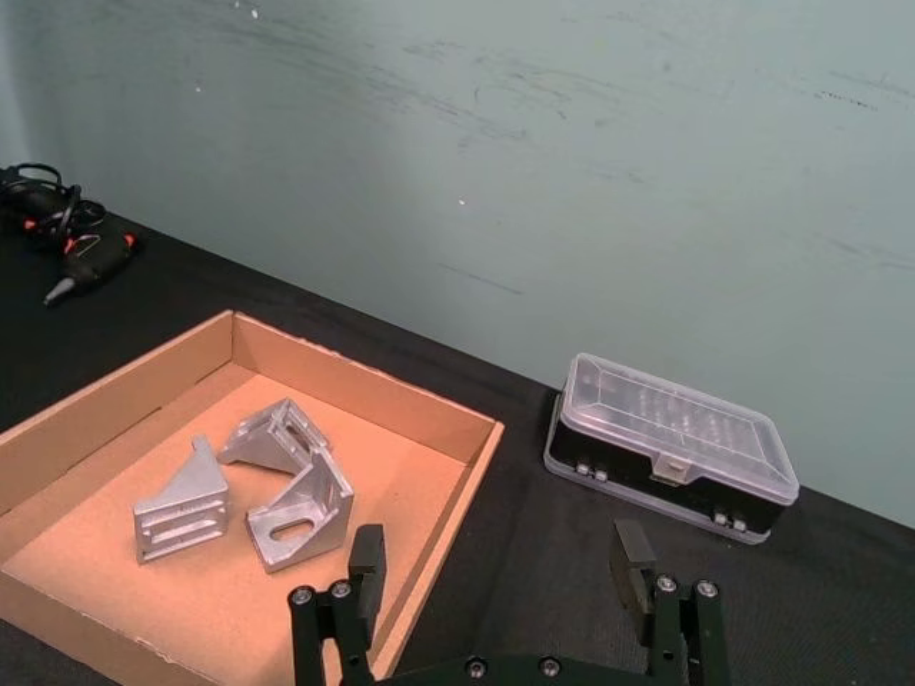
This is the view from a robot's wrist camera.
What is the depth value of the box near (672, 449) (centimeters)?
Depth: 35.7cm.

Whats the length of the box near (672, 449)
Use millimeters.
Maybe 159mm.

